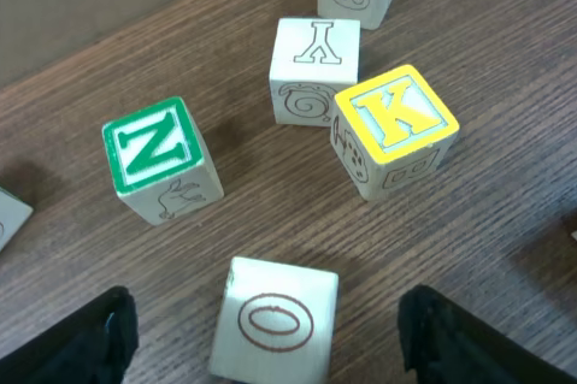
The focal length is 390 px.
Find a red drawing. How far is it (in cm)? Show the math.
Location: (275, 340)
Opposite edges: (237, 323), (313, 323)
Size in pixels = 313 - 237 = 76 px
True size ~ 2.0 cm
Distance from the camera = focal length * true size / size in pixels = 390 * 2.0 / 76 = 10.3 cm
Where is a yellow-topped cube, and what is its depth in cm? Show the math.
Location: (395, 124)
Opposite edges: (339, 156), (443, 103)
Size in pixels = sqrt((443 - 339)**2 + (156 - 103)**2) = 117 px
True size ~ 4.0 cm
Distance from the camera = focal length * true size / size in pixels = 390 * 4.0 / 117 = 13.3 cm
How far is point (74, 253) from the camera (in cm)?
15.0
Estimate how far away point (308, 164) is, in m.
0.156
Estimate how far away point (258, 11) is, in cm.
19.7
